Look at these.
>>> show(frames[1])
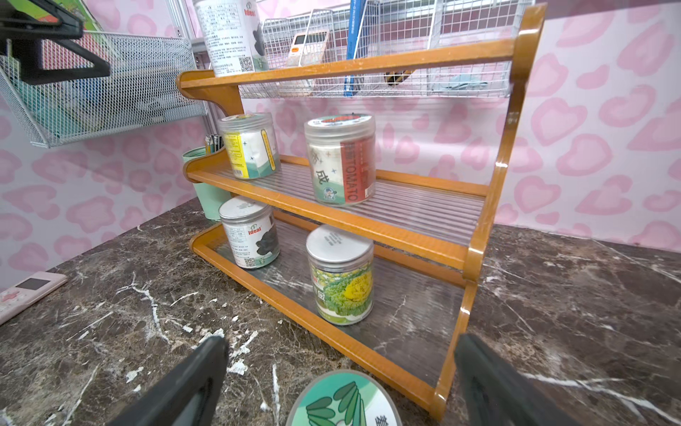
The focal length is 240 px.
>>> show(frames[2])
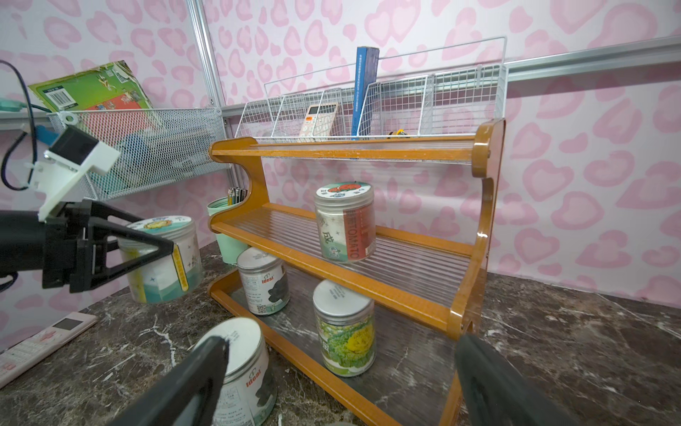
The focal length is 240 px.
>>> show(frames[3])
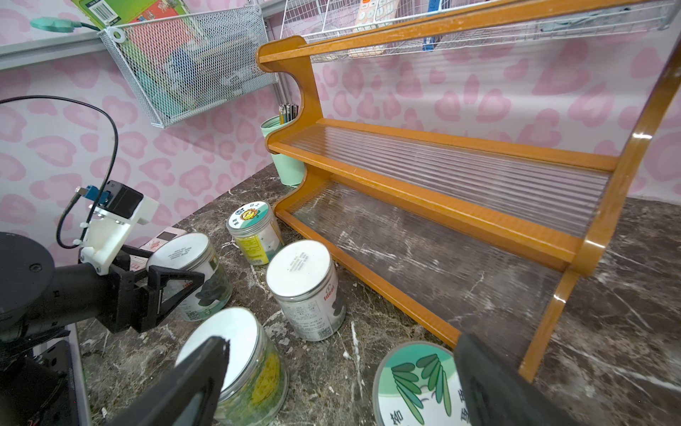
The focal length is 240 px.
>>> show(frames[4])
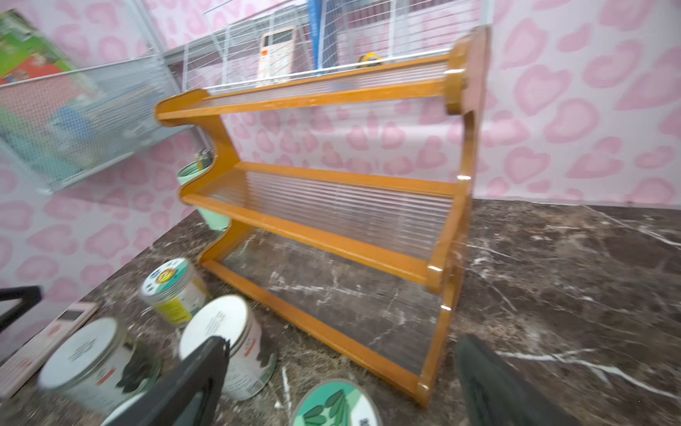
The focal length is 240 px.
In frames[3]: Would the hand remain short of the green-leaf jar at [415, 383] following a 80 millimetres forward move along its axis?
No

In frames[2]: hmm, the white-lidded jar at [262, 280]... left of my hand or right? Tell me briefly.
I'd say left.

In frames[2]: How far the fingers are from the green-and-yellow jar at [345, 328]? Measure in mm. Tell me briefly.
The fingertips are 224 millimetres from the green-and-yellow jar at [345, 328].

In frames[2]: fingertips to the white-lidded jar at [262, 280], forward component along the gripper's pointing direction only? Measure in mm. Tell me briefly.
271 millimetres along the approach axis.

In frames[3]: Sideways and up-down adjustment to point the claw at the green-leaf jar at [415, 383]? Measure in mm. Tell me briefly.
The move is 62 millimetres right and 113 millimetres down.

